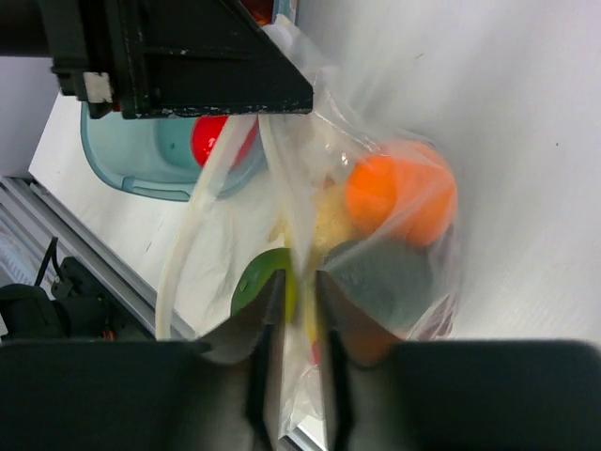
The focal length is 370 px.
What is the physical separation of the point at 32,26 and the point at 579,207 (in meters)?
0.374

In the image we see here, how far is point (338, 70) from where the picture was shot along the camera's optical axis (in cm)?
38.5

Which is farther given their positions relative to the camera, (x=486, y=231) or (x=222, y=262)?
(x=222, y=262)

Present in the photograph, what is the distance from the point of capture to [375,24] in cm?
37.0

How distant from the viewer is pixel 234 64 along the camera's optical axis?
151 millimetres

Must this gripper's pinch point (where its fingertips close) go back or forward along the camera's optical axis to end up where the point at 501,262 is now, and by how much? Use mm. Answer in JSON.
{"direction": "forward", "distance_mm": 178}

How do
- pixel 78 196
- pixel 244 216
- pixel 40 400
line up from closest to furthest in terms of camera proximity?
pixel 40 400, pixel 244 216, pixel 78 196

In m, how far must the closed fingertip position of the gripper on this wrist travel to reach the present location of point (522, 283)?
0.260

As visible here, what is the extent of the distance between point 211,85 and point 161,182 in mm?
256

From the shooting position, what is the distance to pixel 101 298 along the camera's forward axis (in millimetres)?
508

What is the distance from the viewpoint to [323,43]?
0.392m

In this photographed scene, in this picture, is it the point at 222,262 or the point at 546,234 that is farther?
the point at 222,262

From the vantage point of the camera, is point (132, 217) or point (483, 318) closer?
point (483, 318)

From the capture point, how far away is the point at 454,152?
34.2 cm

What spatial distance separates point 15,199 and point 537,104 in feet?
2.415

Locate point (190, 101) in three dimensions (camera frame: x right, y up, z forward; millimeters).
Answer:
(-45, 51, 146)

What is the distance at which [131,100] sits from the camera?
130mm

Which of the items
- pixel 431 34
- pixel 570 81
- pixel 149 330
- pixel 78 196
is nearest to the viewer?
pixel 570 81

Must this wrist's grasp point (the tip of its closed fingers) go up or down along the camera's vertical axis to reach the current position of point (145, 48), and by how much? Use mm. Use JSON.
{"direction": "up", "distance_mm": 84}

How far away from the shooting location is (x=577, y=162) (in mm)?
304

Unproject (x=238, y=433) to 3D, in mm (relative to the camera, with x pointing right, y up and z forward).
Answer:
(-10, -32, 58)

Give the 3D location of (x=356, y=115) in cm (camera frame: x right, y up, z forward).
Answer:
(5.4, 11.8, 37.9)

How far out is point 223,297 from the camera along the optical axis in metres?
0.441

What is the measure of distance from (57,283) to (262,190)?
36.9cm

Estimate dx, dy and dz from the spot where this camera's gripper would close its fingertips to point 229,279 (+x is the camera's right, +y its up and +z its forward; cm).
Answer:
(-8.7, -4.0, 28.8)

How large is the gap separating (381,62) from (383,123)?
6.2 cm

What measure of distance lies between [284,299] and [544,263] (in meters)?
0.292
